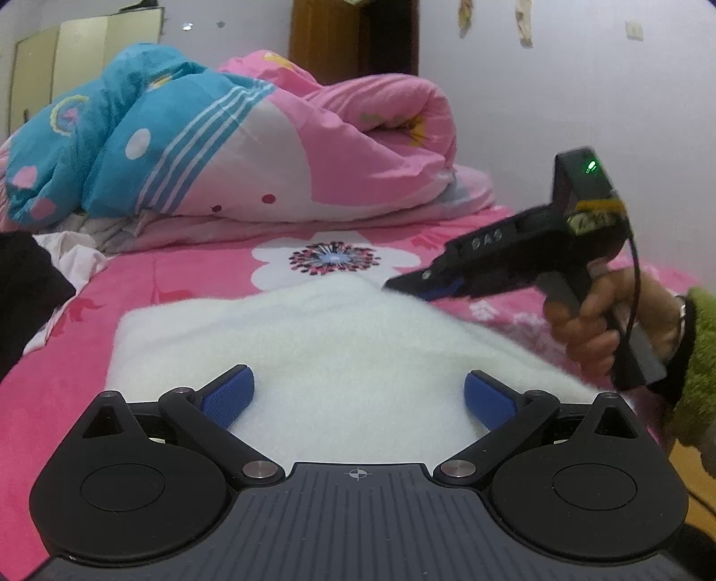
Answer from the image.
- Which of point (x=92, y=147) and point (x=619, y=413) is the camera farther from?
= point (x=92, y=147)
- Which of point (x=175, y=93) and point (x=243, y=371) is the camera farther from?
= point (x=175, y=93)
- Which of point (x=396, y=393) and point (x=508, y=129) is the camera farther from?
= point (x=508, y=129)
